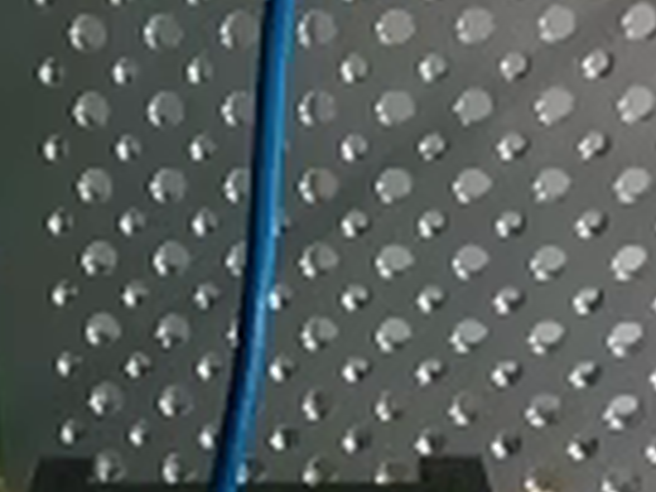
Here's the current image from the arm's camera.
pixel column 171, row 460 depth (from camera) (cm): 40
range to pixel column 171, row 229 (cm): 39
pixel column 60, row 214 camera depth (cm): 39
pixel column 610, row 315 distance from lens (cm): 38
